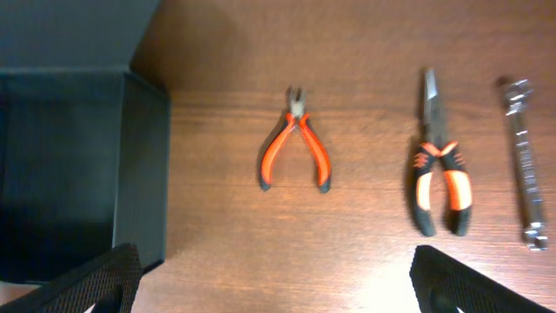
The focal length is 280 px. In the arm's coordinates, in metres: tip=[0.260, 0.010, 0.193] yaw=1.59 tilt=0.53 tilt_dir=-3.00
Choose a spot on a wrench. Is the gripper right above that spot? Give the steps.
Wrench: pixel (518, 90)
Spot straight below the gripper: (289, 208)
Offset right in the picture ≈ 0.234 m
Offset up in the picture ≈ 0.122 m
Picture right, in the arm's axes = (cos(yaw), sin(yaw)) = (cos(1.59), sin(1.59)) = (-0.019, 1.000)
Picture up, in the arm's axes = (-sin(yaw), cos(yaw)) = (-1.000, -0.019)
Move = offset right × picture right + offset up × picture up = 0.234 × (-0.019, 1.000) + 0.122 × (-1.000, -0.019) = (-0.126, 0.232) m
Goal = tip + move = (0.260, 0.010) + (-0.126, 0.232) = (0.134, 0.242) m
Length of the move = √((-0.126)² + 0.232²) = 0.264 m
Lined up (within 0.02 m)? 0.264 ≥ 0.02, so no
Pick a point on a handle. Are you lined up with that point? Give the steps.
Handle: pixel (319, 153)
Spot straight below the gripper: (289, 208)
Offset right in the picture ≈ 0.030 m
Offset up in the picture ≈ 0.056 m
Picture right, in the arm's axes = (cos(yaw), sin(yaw)) = (cos(1.59), sin(1.59)) = (-0.019, 1.000)
Picture up, in the arm's axes = (-sin(yaw), cos(yaw)) = (-1.000, -0.019)
Move = offset right × picture right + offset up × picture up = 0.030 × (-0.019, 1.000) + 0.056 × (-1.000, -0.019) = (-0.057, 0.029) m
Goal = tip + move = (0.260, 0.010) + (-0.057, 0.029) = (0.203, 0.039) m
Length of the move = √((-0.057)² + 0.029²) = 0.064 m
Lined up (within 0.02 m)? 0.064 ≥ 0.02, so no
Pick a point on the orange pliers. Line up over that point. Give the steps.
Orange pliers: pixel (296, 116)
Spot straight below the gripper: (289, 208)
Offset right in the picture ≈ 0.007 m
Offset up in the picture ≈ 0.096 m
Picture right, in the arm's axes = (cos(yaw), sin(yaw)) = (cos(1.59), sin(1.59)) = (-0.019, 1.000)
Picture up, in the arm's axes = (-sin(yaw), cos(yaw)) = (-1.000, -0.019)
Move = offset right × picture right + offset up × picture up = 0.007 × (-0.019, 1.000) + 0.096 × (-1.000, -0.019) = (-0.096, 0.005) m
Goal = tip + move = (0.260, 0.010) + (-0.096, 0.005) = (0.164, 0.015) m
Length of the move = √((-0.096)² + 0.005²) = 0.096 m
Lined up to begin with (within 0.02 m)? 0.096 ≥ 0.02, so no
